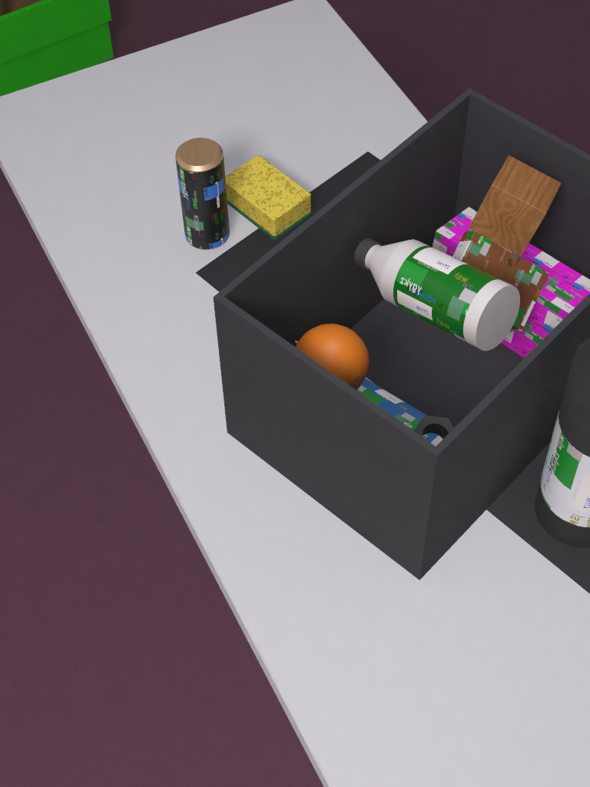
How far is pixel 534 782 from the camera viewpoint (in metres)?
1.11

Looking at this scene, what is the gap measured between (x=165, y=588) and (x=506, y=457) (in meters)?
1.15

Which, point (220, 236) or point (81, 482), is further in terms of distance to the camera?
point (81, 482)

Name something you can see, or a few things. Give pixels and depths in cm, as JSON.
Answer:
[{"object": "sponge", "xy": [267, 197], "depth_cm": 147.7}, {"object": "can", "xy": [203, 193], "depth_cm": 140.1}]

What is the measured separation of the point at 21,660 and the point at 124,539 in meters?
0.28

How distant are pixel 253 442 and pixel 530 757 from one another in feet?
1.34

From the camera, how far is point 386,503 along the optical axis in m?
1.17

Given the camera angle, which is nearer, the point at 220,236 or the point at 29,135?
the point at 220,236

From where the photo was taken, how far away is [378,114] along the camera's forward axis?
1.61 metres

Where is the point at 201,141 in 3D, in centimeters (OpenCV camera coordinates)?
(-10.3, -28.0, 139.6)

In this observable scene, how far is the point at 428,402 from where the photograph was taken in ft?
4.41

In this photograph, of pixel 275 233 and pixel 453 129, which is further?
pixel 275 233

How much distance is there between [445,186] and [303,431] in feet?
1.19

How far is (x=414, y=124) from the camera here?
160.2 cm

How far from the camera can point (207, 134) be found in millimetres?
1596

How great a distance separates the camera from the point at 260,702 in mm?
2118

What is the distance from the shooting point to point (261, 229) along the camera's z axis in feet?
4.90

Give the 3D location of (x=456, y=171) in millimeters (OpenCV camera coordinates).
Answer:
(178, -245, 1386)
